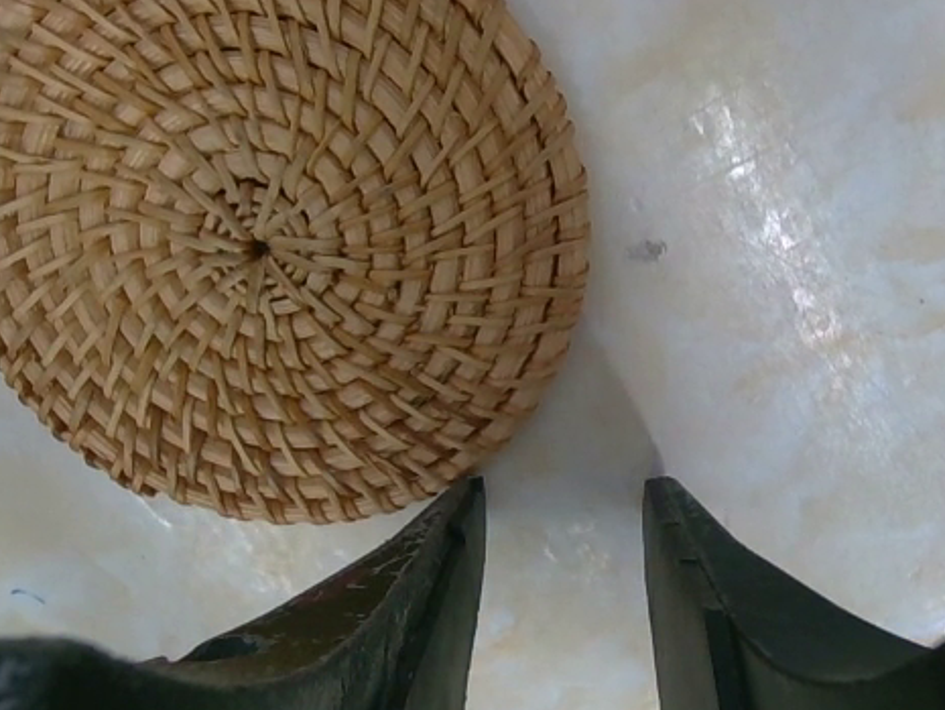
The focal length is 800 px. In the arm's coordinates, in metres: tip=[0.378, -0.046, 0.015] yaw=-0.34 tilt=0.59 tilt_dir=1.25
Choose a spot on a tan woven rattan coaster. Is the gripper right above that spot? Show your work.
Tan woven rattan coaster: at (261, 190)
Where the gripper would land: (563, 490)
Error right in the image: about -0.049 m
Error up in the image: about 0.055 m
Image right, in the arm's axes = (cos(yaw), sin(yaw)) = (cos(-0.34), sin(-0.34)) = (0.943, -0.333)
Image up, in the arm's axes = (-sin(yaw), cos(yaw)) = (0.333, 0.943)
Move = error right * image right + error up * image up = -0.049 * (0.943, -0.333) + 0.055 * (0.333, 0.943) = (-0.028, 0.068) m
New position = tip + move = (0.378, -0.046) + (-0.028, 0.068) = (0.350, 0.022) m
Length of the move = sqrt((-0.028)^2 + 0.068^2) = 0.074 m
Lined up (within 0.02 m)? 0.074 >= 0.02, so no
